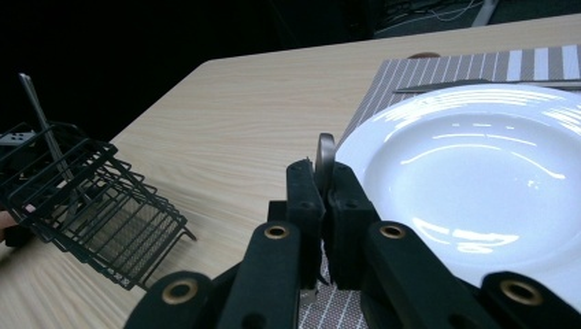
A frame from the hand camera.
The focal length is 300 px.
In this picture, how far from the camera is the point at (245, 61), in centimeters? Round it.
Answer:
It's 66 centimeters away.
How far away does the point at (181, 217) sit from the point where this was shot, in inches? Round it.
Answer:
About 12 inches from the camera.
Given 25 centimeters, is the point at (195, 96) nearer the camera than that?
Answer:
no
